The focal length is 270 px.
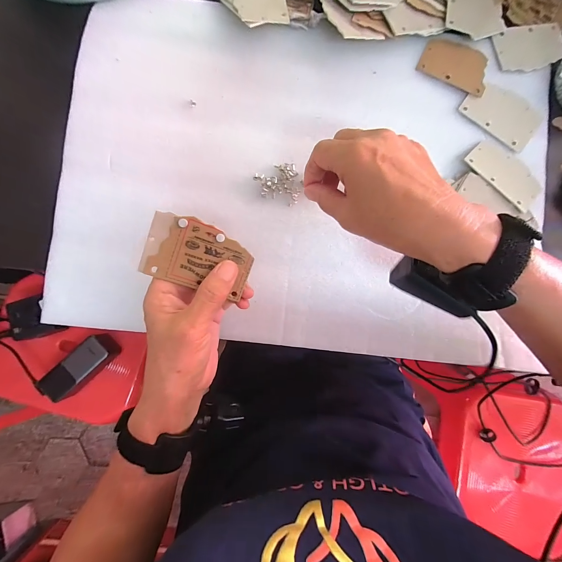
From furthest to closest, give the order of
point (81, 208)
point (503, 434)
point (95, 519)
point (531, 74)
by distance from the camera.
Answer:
point (503, 434) > point (531, 74) > point (81, 208) > point (95, 519)

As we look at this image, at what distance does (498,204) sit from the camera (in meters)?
0.289

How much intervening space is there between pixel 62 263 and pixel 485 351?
43.8cm

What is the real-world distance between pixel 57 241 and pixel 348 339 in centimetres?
31.3

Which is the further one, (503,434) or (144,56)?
(503,434)

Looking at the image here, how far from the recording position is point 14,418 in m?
0.743

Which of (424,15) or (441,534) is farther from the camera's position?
(424,15)

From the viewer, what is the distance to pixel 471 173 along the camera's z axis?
296 millimetres

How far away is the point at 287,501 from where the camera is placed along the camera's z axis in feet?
0.668

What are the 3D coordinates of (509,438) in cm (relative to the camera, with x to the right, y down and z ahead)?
(46.0, 31.6, 54.9)

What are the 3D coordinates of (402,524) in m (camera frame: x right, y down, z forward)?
(0.081, 0.162, 0.182)

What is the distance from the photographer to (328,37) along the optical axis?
304 mm

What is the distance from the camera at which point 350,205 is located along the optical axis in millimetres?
204

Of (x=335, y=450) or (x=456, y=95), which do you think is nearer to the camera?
(x=335, y=450)

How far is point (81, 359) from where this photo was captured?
51.1 centimetres

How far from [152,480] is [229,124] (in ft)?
1.173

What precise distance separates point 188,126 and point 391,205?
0.789 feet

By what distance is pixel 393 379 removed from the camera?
41.0 cm

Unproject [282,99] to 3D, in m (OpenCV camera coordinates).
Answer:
(0.002, -0.205, 0.308)

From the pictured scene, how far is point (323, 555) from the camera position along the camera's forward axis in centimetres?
16.5

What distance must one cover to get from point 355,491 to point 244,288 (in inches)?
7.17

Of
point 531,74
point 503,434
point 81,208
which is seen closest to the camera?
point 81,208
